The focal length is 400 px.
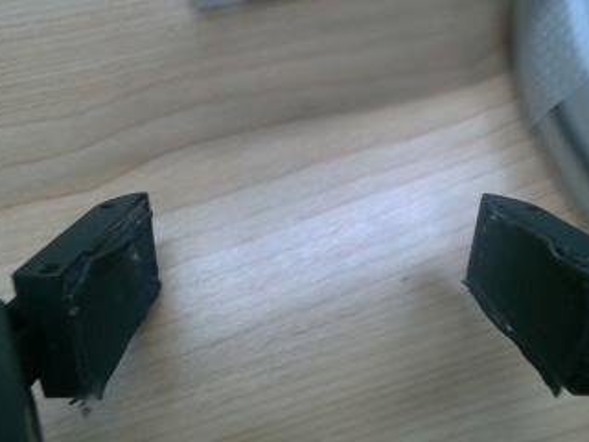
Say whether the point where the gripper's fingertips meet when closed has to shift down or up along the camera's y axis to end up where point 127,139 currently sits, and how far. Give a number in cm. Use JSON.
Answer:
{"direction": "up", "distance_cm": 2.0}

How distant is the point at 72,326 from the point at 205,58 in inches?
4.01

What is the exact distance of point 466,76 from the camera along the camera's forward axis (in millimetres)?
140

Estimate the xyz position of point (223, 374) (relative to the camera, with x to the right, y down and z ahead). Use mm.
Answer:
(-16, 36, 92)

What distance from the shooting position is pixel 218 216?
4.30 inches

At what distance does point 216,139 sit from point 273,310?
5.4cm

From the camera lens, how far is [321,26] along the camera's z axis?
0.474ft

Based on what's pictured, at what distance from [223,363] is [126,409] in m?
0.02

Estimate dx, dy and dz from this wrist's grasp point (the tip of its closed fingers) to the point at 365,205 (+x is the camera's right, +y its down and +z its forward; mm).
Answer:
(17, 0, 7)

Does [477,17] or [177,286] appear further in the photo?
[477,17]

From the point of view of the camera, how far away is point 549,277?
2.73 inches

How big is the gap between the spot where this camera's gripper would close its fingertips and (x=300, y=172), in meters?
0.01

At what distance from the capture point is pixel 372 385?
9.4cm

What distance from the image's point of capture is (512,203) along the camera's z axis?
3.29 inches

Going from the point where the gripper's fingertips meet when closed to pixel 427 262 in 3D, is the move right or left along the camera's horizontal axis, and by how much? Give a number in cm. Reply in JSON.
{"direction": "right", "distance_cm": 3.3}

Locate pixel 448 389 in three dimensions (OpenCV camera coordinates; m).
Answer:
(0.037, 0.040, 0.096)

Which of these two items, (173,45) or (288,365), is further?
(173,45)

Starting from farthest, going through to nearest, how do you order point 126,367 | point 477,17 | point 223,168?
point 477,17 → point 223,168 → point 126,367

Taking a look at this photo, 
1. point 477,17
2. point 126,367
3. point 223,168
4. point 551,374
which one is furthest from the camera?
point 477,17

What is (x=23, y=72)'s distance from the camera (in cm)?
12.4

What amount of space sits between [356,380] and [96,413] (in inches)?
2.32

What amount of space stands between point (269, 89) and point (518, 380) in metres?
0.11

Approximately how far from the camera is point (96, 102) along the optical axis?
122mm

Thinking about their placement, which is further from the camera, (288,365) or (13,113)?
(13,113)

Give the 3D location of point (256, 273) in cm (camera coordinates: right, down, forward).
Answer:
(-1.0, 1.4, 10.4)

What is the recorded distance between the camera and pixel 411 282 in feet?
0.35
